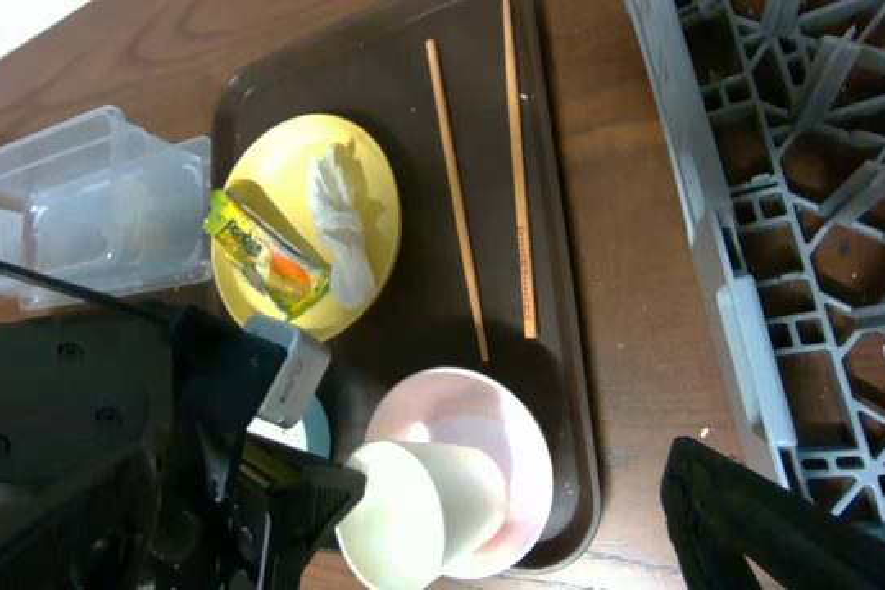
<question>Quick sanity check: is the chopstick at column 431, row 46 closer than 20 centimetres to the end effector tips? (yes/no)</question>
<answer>no</answer>
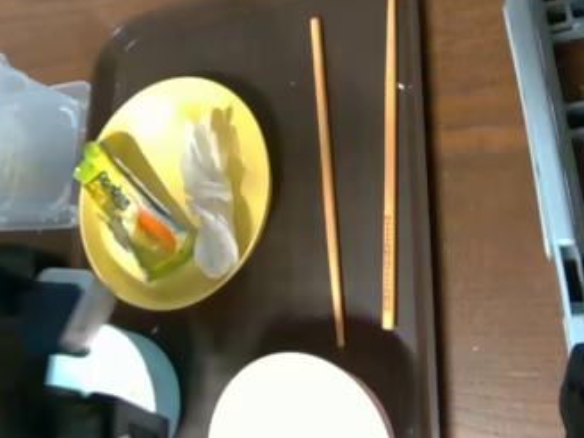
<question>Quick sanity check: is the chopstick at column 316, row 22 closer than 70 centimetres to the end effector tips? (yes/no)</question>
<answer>yes</answer>
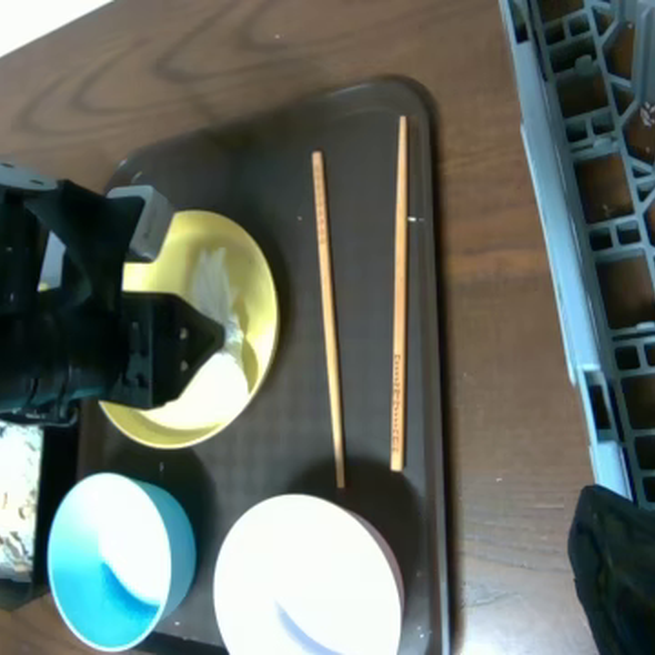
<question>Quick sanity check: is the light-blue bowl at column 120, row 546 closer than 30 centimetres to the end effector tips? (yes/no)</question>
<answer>no</answer>
